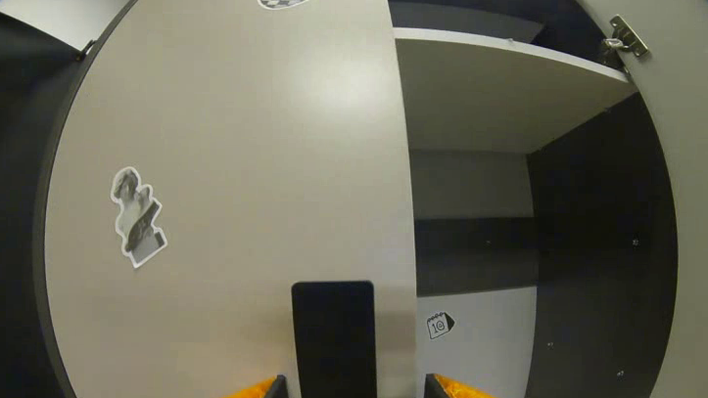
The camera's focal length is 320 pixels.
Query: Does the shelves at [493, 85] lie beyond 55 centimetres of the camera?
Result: No
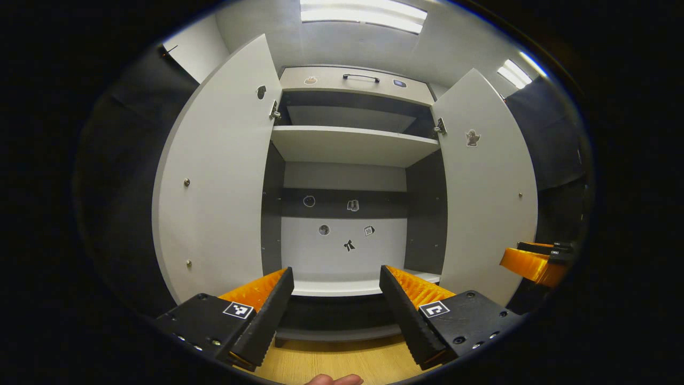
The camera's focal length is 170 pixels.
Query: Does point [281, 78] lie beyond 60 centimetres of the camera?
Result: No
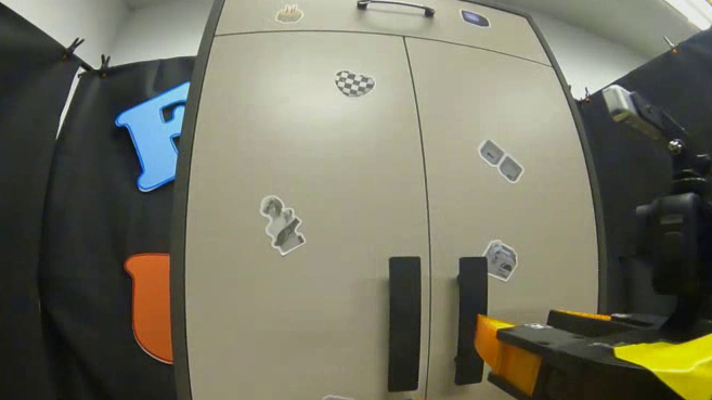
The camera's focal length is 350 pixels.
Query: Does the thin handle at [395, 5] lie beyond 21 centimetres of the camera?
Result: Yes
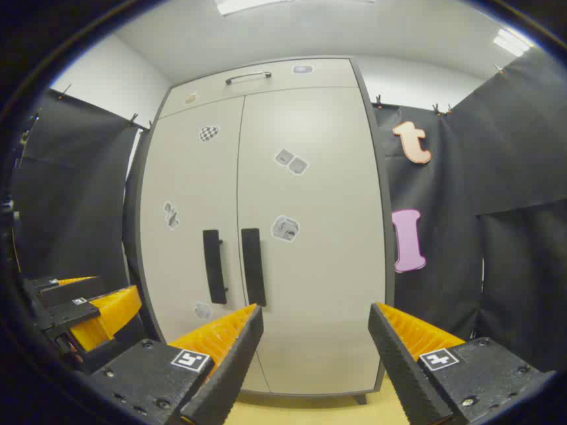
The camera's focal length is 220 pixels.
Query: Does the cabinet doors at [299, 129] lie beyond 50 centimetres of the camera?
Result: No
